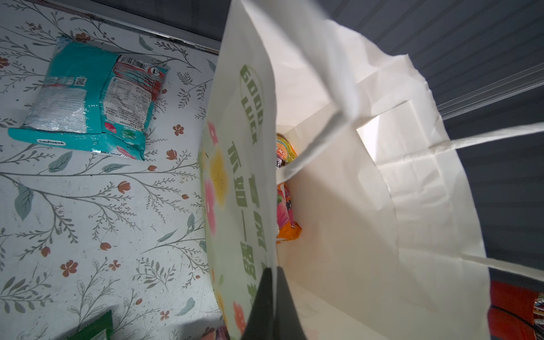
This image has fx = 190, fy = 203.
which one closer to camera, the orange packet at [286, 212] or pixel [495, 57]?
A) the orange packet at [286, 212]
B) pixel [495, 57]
A
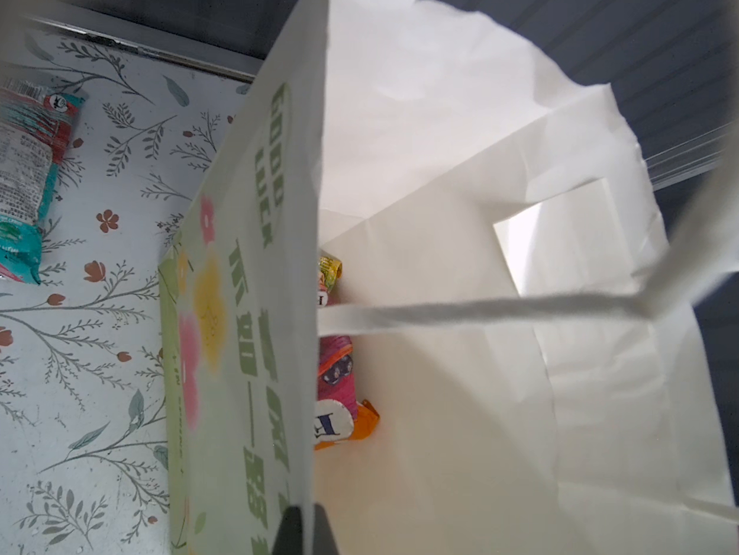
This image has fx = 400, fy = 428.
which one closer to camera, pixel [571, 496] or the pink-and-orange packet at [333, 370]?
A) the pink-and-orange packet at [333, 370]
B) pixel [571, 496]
B
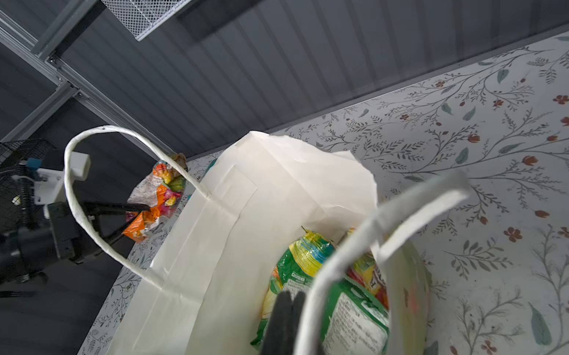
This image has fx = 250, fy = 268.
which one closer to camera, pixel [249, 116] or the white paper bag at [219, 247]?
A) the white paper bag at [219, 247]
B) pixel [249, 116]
A
